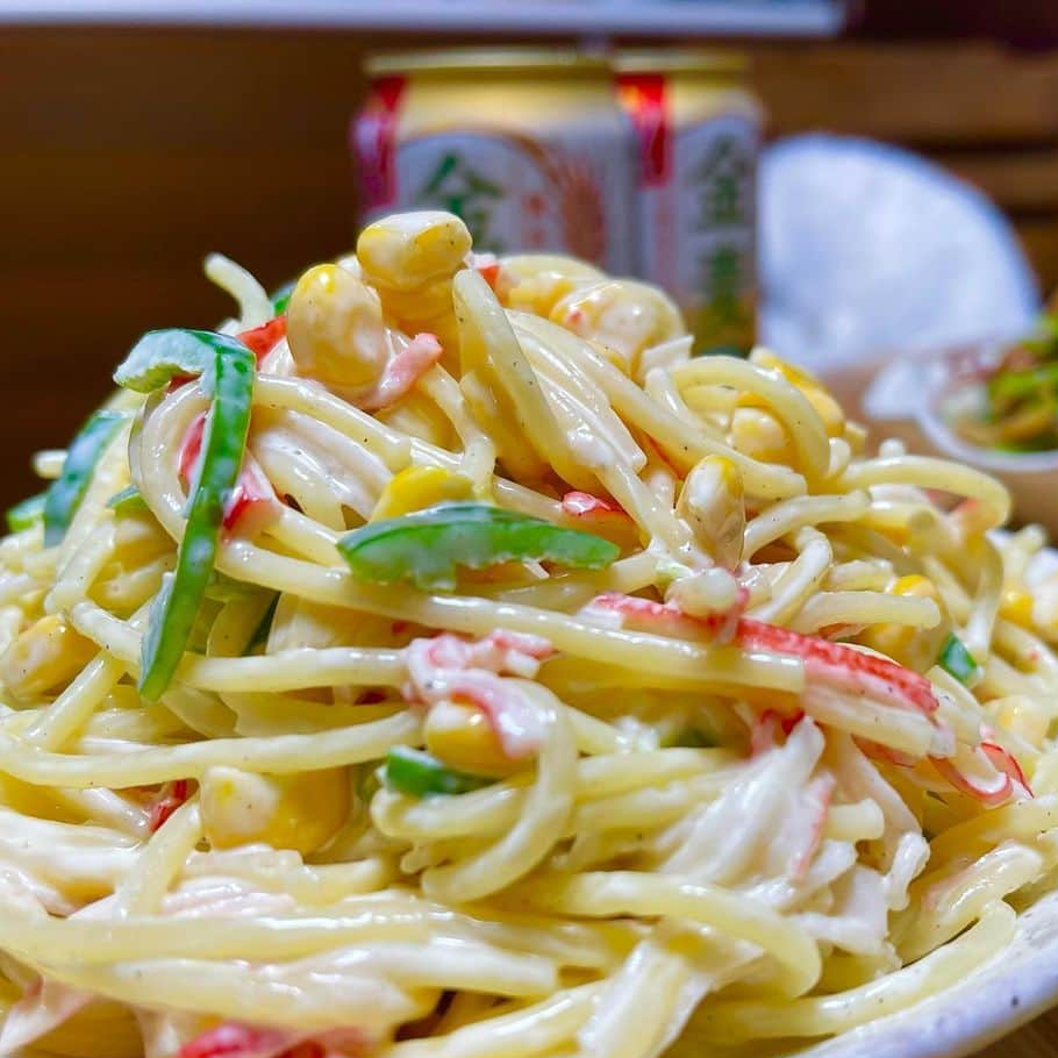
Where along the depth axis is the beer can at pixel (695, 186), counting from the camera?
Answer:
About 16.8 inches.
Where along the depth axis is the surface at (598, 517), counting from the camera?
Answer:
About 8.2 inches.
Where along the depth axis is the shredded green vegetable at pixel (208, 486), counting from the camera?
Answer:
About 7.8 inches.
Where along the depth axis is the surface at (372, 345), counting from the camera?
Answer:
About 8.3 inches.
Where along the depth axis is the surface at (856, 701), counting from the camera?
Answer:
About 7.7 inches.
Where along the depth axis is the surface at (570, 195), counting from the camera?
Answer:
About 15.8 inches.
